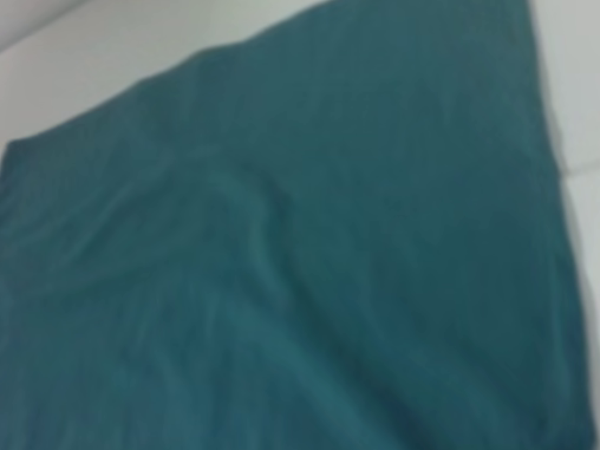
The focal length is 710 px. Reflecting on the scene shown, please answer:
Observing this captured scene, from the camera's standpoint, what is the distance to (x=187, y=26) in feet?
2.423

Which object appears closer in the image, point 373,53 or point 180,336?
point 180,336

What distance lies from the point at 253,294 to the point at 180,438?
0.295 ft

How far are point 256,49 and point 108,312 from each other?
0.270 m

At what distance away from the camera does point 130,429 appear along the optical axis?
394mm

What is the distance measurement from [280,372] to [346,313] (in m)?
0.045

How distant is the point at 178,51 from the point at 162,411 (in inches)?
16.55

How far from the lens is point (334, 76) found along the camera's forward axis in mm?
525

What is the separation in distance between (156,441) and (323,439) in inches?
4.06

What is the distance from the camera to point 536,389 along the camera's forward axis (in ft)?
0.943

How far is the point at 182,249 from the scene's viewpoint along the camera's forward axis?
1.580ft

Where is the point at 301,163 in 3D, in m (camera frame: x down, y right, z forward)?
(-0.041, 0.001, 0.475)

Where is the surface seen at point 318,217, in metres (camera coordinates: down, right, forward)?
(-0.004, 0.011, 0.429)

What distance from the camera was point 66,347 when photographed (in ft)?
1.567

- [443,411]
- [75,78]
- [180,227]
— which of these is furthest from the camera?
[75,78]

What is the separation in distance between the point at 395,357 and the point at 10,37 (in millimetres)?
882

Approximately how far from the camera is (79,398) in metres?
0.435

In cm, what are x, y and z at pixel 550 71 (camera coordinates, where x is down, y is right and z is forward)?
(-8.6, 14.1, 40.7)

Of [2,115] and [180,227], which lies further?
[2,115]

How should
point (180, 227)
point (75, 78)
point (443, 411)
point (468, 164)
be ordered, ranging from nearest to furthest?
point (443, 411) < point (468, 164) < point (180, 227) < point (75, 78)

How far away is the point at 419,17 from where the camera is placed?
1.696 feet

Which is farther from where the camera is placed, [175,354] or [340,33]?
[340,33]

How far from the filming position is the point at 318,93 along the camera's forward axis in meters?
0.522
